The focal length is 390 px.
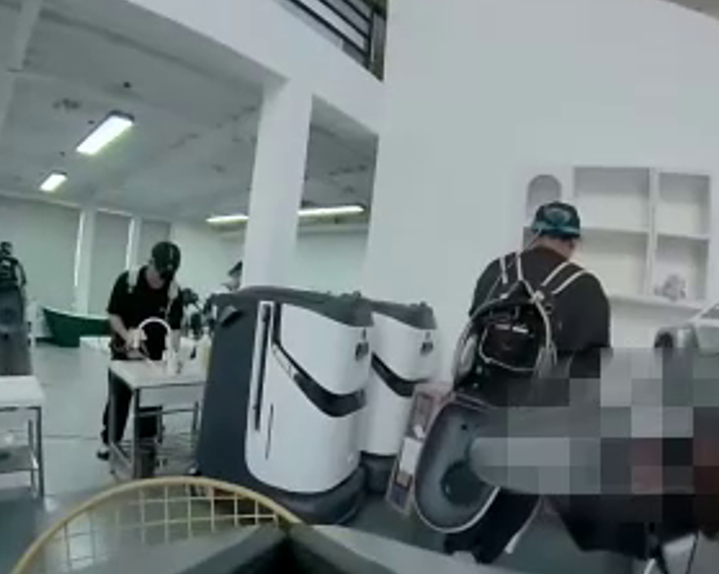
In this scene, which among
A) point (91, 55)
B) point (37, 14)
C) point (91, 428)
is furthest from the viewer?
point (91, 428)

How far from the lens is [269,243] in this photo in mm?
2227

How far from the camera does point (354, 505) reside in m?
1.71

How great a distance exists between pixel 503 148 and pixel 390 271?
108.1 cm

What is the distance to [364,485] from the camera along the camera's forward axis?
6.103 feet

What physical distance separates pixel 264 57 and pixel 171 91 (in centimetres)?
119.9

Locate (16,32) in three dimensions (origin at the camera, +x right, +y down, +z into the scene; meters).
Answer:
(-1.864, -1.572, 1.524)

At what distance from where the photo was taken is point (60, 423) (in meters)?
2.62

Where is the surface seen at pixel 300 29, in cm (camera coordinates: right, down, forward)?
(-31.6, -165.1, 226.4)

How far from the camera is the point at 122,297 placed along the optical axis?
7.596 feet

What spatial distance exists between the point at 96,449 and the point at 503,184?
132.59 inches

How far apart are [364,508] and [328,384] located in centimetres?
83.1

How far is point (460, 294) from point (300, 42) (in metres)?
1.86

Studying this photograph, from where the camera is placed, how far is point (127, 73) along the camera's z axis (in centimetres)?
244.6

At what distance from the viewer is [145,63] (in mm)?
2349

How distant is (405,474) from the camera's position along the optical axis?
189.4cm

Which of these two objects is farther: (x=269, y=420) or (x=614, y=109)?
(x=614, y=109)

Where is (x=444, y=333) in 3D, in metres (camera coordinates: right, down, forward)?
(0.528, 0.280, 2.413)

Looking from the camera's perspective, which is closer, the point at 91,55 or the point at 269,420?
the point at 269,420

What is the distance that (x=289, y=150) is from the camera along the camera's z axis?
2.31 metres

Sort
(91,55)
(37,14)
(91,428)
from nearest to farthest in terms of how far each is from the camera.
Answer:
(37,14), (91,55), (91,428)

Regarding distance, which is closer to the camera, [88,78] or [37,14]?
[37,14]

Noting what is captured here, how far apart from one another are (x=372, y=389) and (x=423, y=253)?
3.322 ft
